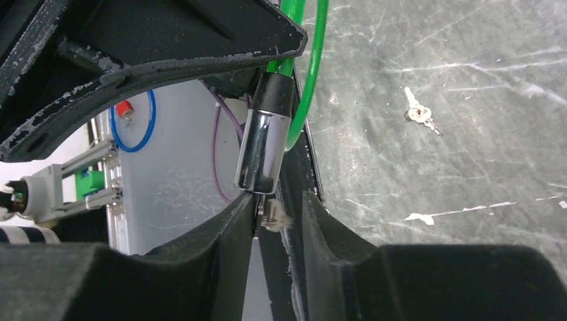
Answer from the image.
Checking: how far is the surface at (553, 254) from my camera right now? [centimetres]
The camera is 28.9cm from the surface at (553, 254).
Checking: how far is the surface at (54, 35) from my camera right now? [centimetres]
The camera is 8.1cm from the surface at (54, 35).
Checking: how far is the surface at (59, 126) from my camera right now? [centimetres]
The camera is 9.4cm from the surface at (59, 126).
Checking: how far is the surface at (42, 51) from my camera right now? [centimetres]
The camera is 8.0cm from the surface at (42, 51).
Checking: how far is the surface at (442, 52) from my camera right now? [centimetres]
The camera is 35.1cm from the surface at (442, 52).
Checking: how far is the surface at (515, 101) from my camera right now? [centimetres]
The camera is 31.1cm from the surface at (515, 101).
